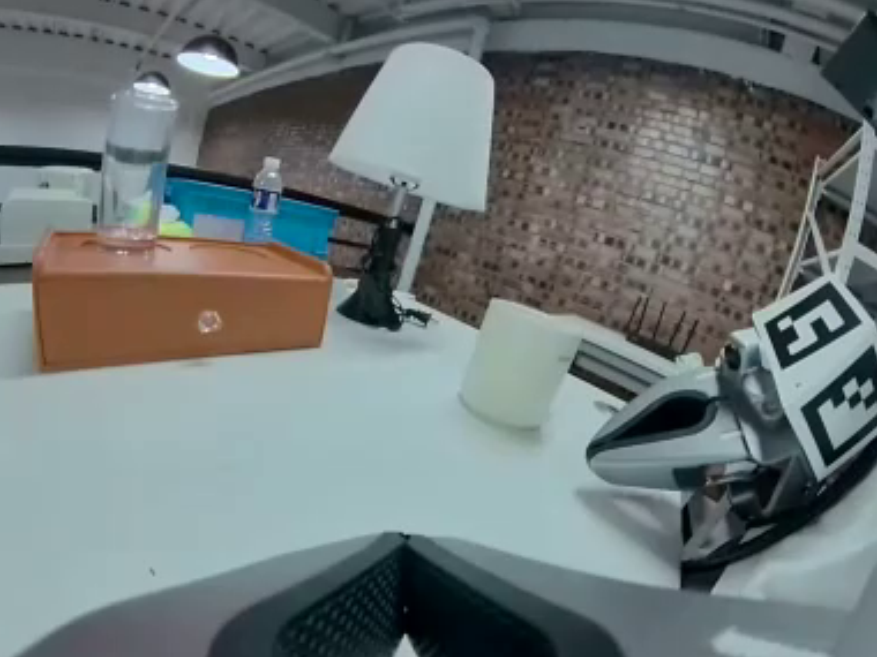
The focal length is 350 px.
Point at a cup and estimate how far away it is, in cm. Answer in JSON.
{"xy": [522, 360], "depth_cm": 27.6}
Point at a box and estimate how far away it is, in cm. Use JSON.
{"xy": [183, 298], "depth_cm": 23.3}
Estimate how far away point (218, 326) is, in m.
0.26
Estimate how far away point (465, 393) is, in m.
0.32
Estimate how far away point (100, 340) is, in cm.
19.8
